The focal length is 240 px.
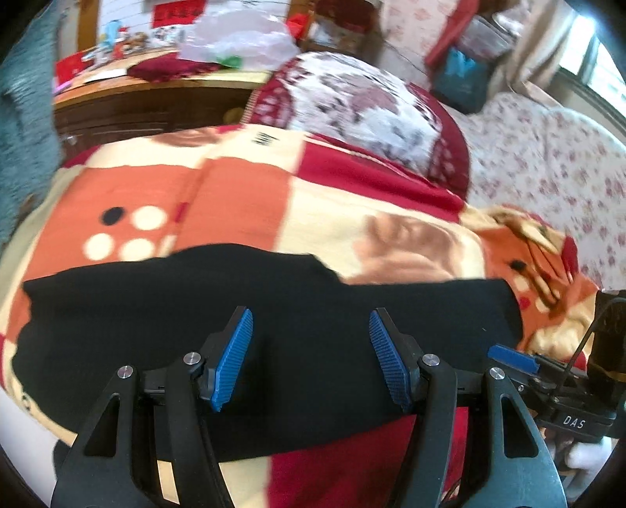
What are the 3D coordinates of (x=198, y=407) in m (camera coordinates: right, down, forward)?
(-0.033, 0.045, 0.056)

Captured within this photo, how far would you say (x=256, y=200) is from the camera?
22.9cm

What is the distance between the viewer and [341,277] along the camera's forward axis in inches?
8.86

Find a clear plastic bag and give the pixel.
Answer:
(243, 39)

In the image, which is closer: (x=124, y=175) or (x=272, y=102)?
(x=124, y=175)

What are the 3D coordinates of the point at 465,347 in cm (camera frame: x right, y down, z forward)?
(16.2, 9.7, 20.1)

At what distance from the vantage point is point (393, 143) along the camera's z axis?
420 millimetres

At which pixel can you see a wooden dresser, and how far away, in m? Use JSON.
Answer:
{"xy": [148, 102], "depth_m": 0.483}

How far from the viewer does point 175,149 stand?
0.27 metres

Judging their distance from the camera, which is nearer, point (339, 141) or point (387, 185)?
point (387, 185)

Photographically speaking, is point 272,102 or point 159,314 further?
point 272,102

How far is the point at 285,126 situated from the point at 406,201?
24.7 cm

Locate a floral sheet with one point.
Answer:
(548,156)

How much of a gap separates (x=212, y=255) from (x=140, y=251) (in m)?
0.09

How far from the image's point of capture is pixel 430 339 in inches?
7.68

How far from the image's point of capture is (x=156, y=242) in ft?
0.64

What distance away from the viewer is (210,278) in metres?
0.16

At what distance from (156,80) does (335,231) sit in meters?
0.67

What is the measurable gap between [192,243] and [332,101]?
1.240 ft

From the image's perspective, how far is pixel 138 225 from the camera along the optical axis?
0.20 metres
